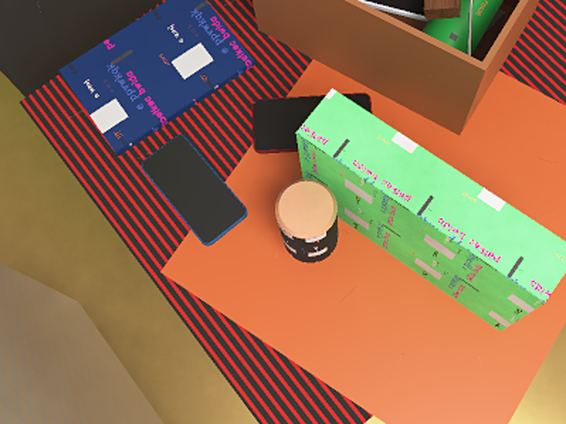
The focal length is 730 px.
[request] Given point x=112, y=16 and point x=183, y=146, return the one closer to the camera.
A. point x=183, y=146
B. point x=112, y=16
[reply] A
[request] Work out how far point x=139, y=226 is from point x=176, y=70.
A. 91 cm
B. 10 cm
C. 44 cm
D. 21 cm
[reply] D
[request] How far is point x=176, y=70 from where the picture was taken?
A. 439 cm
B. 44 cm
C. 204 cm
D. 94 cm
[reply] D
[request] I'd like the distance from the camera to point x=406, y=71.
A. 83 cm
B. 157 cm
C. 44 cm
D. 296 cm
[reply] A
